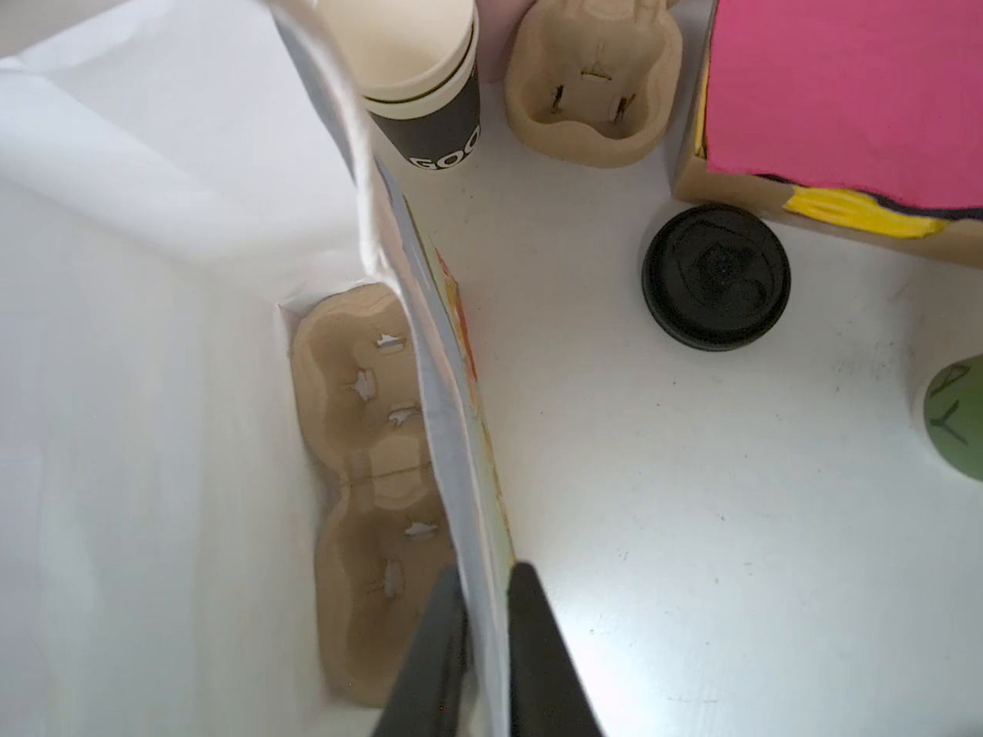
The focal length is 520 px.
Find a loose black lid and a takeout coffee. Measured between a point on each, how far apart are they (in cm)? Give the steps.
Loose black lid: at (716, 278), depth ≈ 32.2 cm
Takeout coffee: at (982, 423), depth ≈ 25.7 cm
Offset in the image plane ≈ 12.4 cm
Depth offset = 32.2 - 25.7 = 6.5 cm
Total distance = √(offset in the image plane² + depth offset²) = √(12.4² + 6.5²) = 14.0 cm
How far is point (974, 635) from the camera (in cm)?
29.0
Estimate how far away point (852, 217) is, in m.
0.314
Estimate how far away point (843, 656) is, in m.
0.295
